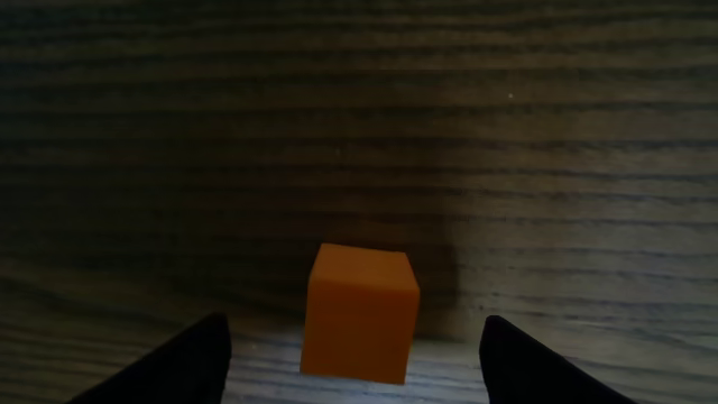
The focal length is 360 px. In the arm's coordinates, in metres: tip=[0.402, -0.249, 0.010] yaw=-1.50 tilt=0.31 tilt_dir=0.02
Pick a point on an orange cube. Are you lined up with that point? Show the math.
Orange cube: pixel (359, 314)
Spot straight below the gripper: (352, 336)
Error right in the image ≈ 0.002 m
Error up in the image ≈ 0.011 m
Image right, in the arm's axes = (cos(yaw), sin(yaw)) = (cos(-1.50), sin(-1.50)) = (0.071, -0.997)
Image up, in the arm's axes = (-sin(yaw), cos(yaw)) = (0.997, 0.071)
Move = error right × image right + error up × image up = 0.002 × (0.071, -0.997) + 0.011 × (0.997, 0.071) = (0.011, -0.001) m
Target = tip + move = (0.402, -0.249) + (0.011, -0.001) = (0.413, -0.250) m
Distance to move = √(0.011² + (-0.001)²) = 0.011 m
Lined up (within 0.02 m)? 0.011 < 0.02, so yes
